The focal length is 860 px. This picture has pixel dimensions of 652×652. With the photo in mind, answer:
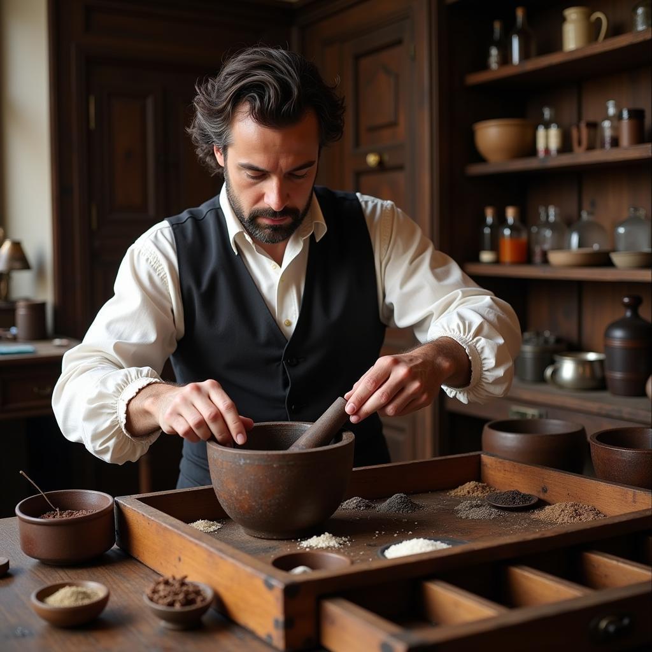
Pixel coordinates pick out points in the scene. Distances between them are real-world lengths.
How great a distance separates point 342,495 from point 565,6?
108 inches

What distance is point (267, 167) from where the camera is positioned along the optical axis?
1.77 meters

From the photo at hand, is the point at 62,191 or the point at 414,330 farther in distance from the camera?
the point at 62,191

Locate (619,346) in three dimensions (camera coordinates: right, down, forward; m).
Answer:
(1.02, 0.07, 3.01)

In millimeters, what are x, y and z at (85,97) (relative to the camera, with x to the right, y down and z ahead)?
(-1071, -1020, 3852)

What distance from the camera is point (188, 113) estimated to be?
403 cm

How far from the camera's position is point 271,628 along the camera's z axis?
3.26 ft

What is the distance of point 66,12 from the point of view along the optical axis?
12.3 ft

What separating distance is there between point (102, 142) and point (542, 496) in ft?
9.79

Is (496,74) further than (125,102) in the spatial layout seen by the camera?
No

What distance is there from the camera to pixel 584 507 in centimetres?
145

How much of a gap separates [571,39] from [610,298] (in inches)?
39.1

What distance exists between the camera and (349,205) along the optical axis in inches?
84.9

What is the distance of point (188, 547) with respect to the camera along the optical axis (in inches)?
46.0

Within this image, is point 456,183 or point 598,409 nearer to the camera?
point 598,409

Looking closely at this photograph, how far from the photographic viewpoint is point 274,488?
1.25m

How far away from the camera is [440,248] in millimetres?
3520

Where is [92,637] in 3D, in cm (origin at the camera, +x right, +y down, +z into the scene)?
(-28, 37, 103)

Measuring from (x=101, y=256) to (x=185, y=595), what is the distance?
309 centimetres

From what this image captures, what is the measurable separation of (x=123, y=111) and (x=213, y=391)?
293 centimetres

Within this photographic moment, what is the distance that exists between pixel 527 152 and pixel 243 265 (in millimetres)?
1871

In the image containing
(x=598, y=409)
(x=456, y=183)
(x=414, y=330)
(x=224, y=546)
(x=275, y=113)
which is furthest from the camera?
(x=456, y=183)

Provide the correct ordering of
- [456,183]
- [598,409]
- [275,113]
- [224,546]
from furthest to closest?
[456,183] → [598,409] → [275,113] → [224,546]
